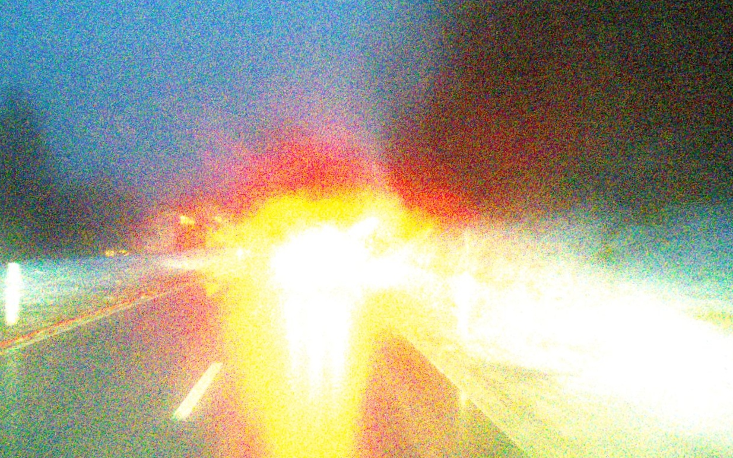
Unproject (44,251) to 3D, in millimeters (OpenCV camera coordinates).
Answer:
(-5204, 338, 15280)

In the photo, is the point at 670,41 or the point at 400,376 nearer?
the point at 400,376

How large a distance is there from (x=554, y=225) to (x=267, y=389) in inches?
482

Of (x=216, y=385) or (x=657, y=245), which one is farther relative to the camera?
(x=657, y=245)

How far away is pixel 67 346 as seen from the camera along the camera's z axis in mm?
13461

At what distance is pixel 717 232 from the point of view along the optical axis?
43.3ft

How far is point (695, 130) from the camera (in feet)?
57.5

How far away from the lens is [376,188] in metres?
65.0

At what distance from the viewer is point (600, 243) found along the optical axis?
16870 millimetres

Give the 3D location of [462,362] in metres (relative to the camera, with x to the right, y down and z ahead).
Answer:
(1.24, 1.65, 12.46)

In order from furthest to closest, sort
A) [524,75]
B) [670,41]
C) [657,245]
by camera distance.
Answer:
[524,75] → [670,41] → [657,245]

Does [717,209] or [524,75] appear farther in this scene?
[524,75]

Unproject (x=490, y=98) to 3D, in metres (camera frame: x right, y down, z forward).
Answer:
(4.32, -4.33, 33.72)

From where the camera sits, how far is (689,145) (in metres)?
17.3

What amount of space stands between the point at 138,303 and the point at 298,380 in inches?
458

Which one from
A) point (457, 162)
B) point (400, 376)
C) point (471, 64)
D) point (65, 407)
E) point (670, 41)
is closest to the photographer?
point (65, 407)

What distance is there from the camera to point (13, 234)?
49.0ft

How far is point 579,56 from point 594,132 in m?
2.45

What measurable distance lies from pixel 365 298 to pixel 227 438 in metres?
57.7

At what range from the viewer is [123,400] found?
8929 millimetres

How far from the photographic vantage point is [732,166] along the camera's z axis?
48.0ft

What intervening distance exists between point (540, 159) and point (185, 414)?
17.6 m

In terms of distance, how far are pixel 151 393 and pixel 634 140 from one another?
12296mm
